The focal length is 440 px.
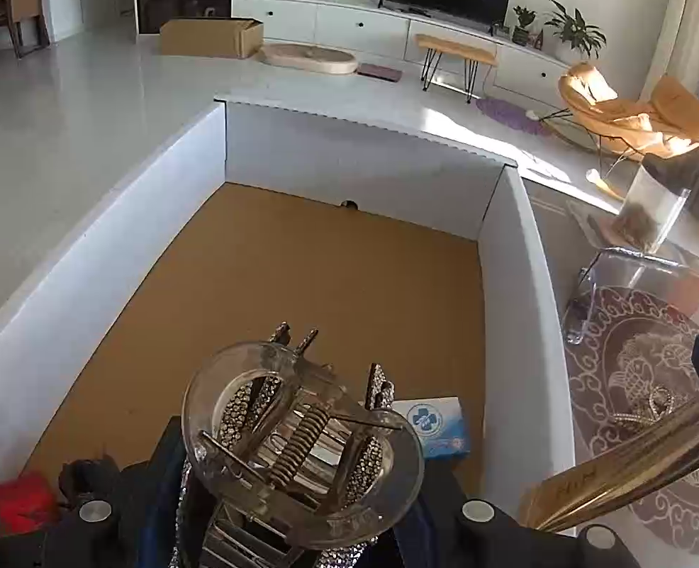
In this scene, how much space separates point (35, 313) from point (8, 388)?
4.8 centimetres

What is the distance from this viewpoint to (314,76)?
7.696ft

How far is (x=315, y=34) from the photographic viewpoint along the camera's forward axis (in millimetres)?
2552

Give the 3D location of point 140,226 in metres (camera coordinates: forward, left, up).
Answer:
(0.313, 0.162, 0.047)

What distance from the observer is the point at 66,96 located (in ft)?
6.659

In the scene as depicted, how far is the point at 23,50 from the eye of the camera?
2.707 metres

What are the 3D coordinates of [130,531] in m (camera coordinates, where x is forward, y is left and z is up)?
(0.062, 0.038, -0.044)

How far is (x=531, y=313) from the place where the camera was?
0.886 feet

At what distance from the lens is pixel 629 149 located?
168.4 cm

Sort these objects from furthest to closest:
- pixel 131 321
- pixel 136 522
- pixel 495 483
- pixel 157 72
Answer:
pixel 157 72
pixel 131 321
pixel 495 483
pixel 136 522

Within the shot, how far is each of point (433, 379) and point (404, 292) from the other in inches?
3.59

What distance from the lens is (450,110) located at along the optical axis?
222.1 cm

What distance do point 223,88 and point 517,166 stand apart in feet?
6.971

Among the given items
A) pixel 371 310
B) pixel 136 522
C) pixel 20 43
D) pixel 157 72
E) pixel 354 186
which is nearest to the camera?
pixel 136 522

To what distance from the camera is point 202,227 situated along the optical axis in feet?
1.346

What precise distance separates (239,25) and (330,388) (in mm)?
2818

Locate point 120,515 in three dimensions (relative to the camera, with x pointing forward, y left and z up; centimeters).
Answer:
(6.6, 4.2, -4.4)

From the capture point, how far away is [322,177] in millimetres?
450

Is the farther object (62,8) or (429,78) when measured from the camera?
(62,8)

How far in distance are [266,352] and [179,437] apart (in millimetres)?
29

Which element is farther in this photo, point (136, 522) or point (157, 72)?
point (157, 72)

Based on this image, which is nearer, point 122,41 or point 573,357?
point 573,357

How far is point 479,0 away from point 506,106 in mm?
733
